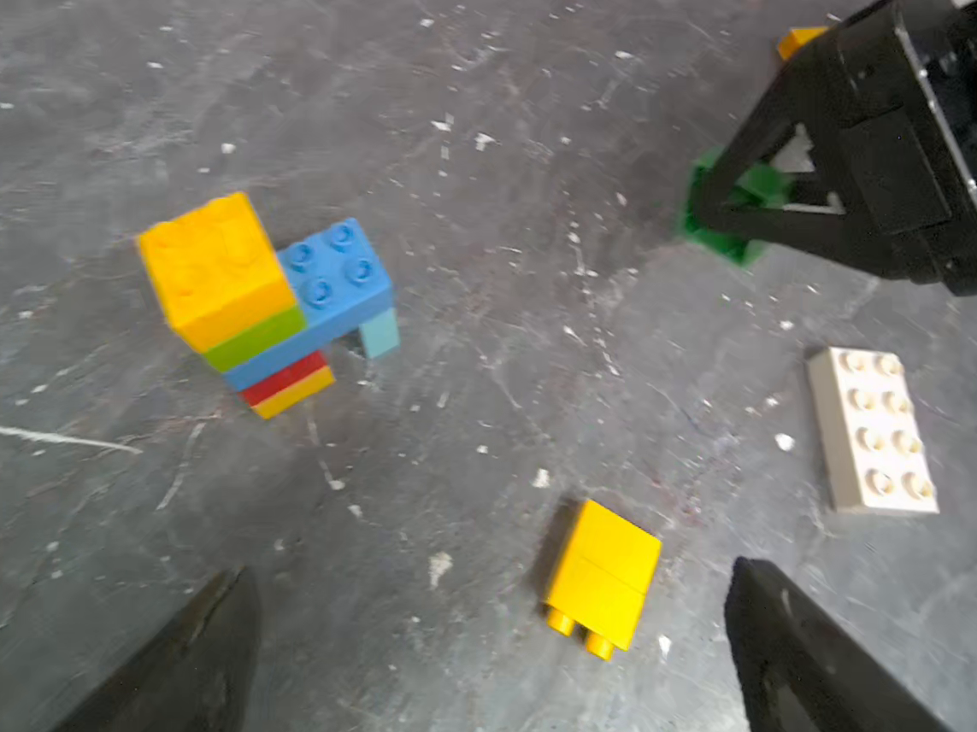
If the yellow brick at (603, 575) were mistakenly moved to exactly where the white brick at (874, 444) is, would it shift to the right or left? Answer: right
With y growing downward, would a filter keeping objects whose y is greater than the y of the white brick at (874, 444) keep the yellow brick at (603, 575)? Answer: yes
Suppose the picture is mirrored left-to-right. Is the white brick at (874, 444) then to the left or right of the yellow brick at (603, 575)? Answer: left
